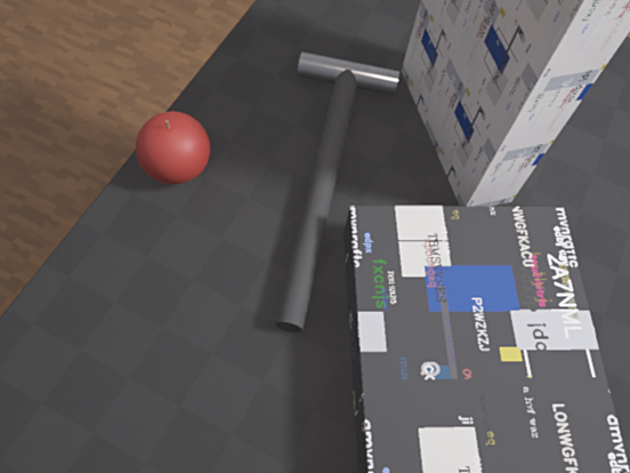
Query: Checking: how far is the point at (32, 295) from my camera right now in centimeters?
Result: 55.9cm
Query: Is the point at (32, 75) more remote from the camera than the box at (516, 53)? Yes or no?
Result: Yes
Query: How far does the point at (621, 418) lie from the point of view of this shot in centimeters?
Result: 54.4cm
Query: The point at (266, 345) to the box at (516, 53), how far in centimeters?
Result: 32.0cm
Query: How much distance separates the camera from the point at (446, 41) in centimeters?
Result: 58.0cm
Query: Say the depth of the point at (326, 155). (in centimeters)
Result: 61.8cm
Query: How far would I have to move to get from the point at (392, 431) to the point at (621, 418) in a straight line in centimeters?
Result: 22.1cm
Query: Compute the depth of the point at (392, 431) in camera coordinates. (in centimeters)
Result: 47.4cm
